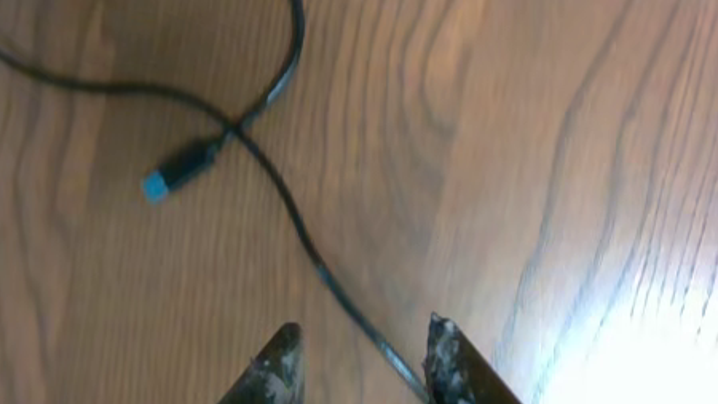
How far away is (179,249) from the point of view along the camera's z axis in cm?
26.7

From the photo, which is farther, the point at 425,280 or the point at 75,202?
the point at 75,202

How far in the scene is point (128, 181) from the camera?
0.27 m

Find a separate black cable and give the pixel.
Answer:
[300, 11]

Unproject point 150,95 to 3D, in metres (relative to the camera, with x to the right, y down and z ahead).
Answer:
(-0.108, -0.056, 0.268)

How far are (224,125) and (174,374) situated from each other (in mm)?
131

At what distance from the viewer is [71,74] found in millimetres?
273

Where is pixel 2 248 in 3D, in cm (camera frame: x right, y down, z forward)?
(-19.5, 2.5, 28.0)

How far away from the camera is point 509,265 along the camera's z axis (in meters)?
0.25

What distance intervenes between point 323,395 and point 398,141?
132 mm

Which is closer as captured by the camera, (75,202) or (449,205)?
(449,205)

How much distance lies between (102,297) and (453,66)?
21.7 centimetres

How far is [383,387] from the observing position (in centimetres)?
25.6

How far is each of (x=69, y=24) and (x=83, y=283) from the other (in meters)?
0.14

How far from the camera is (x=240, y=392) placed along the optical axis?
0.07m

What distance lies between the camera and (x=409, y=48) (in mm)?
252

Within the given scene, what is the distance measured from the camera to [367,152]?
25.5cm
